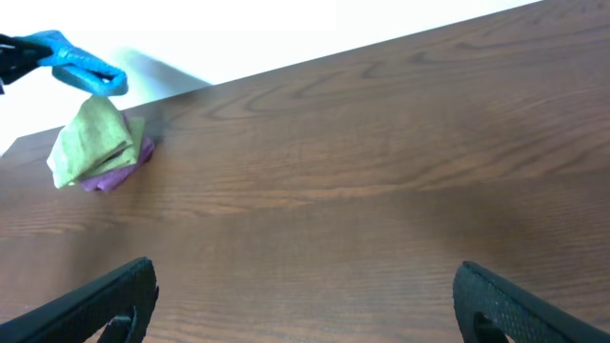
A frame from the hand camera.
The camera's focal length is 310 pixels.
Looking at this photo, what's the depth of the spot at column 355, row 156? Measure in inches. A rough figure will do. 18 in.
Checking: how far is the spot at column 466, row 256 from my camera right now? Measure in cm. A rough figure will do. 33 cm.
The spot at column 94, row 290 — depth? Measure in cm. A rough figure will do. 7 cm.
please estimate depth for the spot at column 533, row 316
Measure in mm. 62 mm.
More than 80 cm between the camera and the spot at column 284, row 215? No.
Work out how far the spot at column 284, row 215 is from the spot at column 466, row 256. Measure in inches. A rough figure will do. 9 in.
